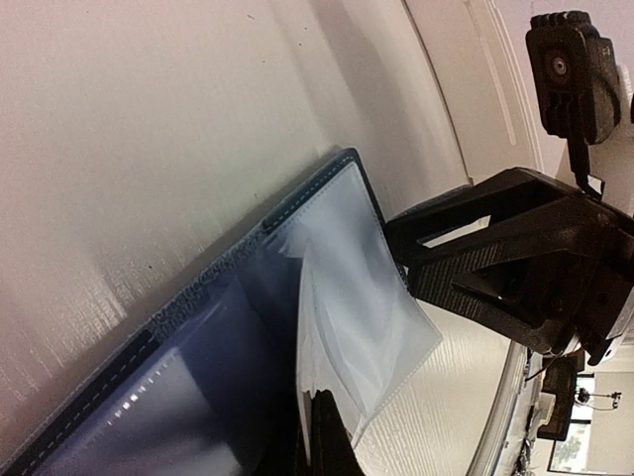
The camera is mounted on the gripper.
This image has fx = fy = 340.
Operator: What's the camera depth reading for the spot at pixel column 116, row 240?
Robot: 7.0 centimetres
Operator: the holder near column 199, row 398 further than 5 centimetres from cam
True or false?
Robot: true
Operator: what's the gap in depth from the spot at pixel column 565, row 303 to the spot at pixel column 507, row 68
Robot: 8.6 centimetres
Operator: Now find how far the spot at pixel column 384, row 276 is from the holder near column 199, row 398.
Robot: 8.8 centimetres
